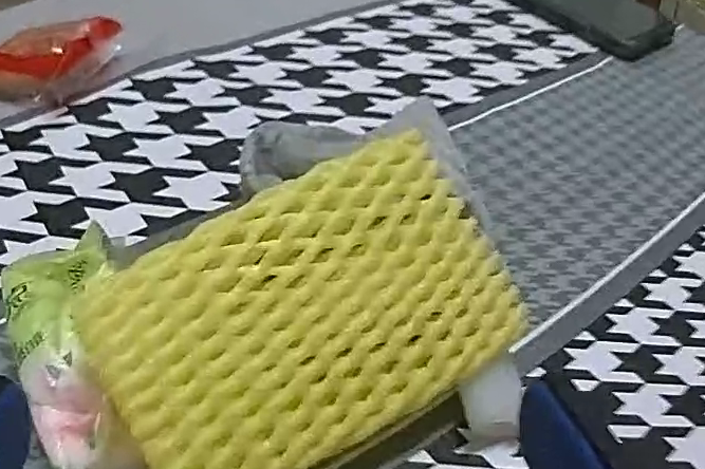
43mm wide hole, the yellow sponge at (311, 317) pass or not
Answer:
Nope
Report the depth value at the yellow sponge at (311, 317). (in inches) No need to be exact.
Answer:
6
